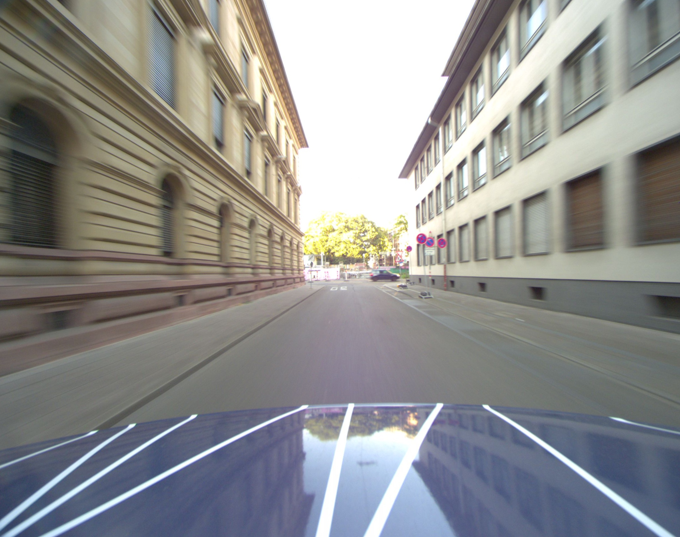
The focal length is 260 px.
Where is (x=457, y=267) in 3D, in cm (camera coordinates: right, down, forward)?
(686, -7, 1492)

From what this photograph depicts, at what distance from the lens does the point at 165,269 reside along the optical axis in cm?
815

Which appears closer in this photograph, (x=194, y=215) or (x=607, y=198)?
(x=607, y=198)

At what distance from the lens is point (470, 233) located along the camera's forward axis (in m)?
13.1

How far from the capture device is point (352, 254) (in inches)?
2773

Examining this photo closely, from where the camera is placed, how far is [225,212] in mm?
11790

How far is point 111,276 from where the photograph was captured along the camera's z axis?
5854 millimetres

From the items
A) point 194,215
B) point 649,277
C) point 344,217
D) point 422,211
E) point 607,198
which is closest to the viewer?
point 649,277

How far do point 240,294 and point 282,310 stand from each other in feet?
7.40

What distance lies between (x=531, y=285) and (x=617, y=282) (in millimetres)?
2986

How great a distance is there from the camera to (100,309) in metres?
5.47

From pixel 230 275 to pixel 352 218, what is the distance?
62.3 metres

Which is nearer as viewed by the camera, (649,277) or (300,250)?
(649,277)

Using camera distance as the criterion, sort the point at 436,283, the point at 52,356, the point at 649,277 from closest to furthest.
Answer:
the point at 52,356, the point at 649,277, the point at 436,283

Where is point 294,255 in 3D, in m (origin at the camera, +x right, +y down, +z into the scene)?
(-4.26, -1.19, 25.29)

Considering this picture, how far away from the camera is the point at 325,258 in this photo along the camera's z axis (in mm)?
69474

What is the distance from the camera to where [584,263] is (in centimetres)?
664

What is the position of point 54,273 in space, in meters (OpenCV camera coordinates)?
(-5.26, 0.10, 5.11)

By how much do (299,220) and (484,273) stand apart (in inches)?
824

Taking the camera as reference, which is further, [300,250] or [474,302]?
[300,250]

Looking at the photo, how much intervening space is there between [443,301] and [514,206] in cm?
541

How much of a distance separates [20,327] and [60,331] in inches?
30.2

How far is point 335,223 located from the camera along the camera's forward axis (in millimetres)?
70281
